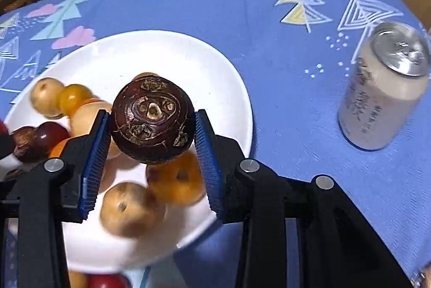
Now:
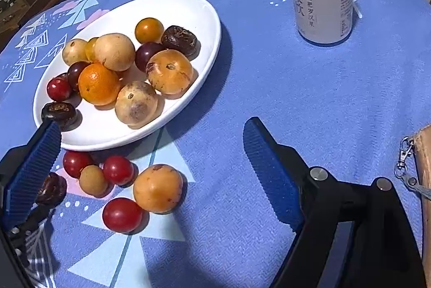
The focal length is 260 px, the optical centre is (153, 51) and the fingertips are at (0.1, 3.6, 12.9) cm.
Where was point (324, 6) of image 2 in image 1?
[389, 121]
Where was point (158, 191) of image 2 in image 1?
out of view
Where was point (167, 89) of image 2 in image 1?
[171, 201]
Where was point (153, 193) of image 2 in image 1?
out of view
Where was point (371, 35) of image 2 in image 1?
[414, 141]
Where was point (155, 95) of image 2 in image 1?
[155, 209]
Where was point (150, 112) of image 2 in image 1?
[148, 228]
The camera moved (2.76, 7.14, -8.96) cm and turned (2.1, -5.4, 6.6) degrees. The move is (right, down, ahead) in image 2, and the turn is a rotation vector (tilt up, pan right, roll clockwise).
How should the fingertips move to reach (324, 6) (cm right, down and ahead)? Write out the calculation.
Match in image 1: (389, 121)
Lens distortion: too large to triangulate
Depth ≈ 19.0 cm
Right of the camera ≈ 15.1 cm
Down from the camera ≈ -4.0 cm
Offset = (right, down, depth) - fingertips = (15.1, -4.0, 19.0) - (0.1, 3.6, 12.9) = (15.0, -7.6, 6.1) cm
Is that point where the fingertips would close? no
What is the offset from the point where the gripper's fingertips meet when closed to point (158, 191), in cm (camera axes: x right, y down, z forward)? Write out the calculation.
Match in image 1: out of view, so can't triangulate
Depth ≈ 16.9 cm
Right of the camera ≈ 0.4 cm
Down from the camera ≈ 10.1 cm
Offset = (right, down, depth) - fingertips = (0.4, 10.1, 16.9) - (0.1, 3.6, 12.9) = (0.3, 6.5, 4.0) cm
Is that point where the fingertips would close? no
